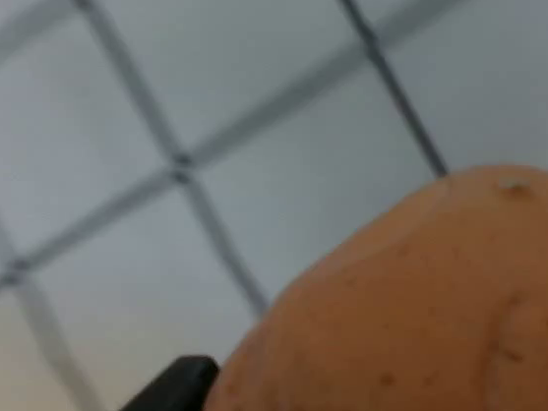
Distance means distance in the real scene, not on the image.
The vector from point x=194, y=222 to point x=257, y=93 has a length of 2.9 centimetres.
The depth of point x=91, y=51 is 18.5 centimetres.
The distance separating point x=287, y=231 and point x=140, y=285 is roughly 3.5 centimetres.
The segment joining point x=222, y=146 and point x=540, y=126 has a length of 6.2 centimetres.
The distance between the lens and point x=257, y=93 is 17.2 centimetres.
In camera coordinates, point x=540, y=126 has a depth of 15.1 centimetres.
The camera sees point x=287, y=231 at a depth of 17.4 centimetres.
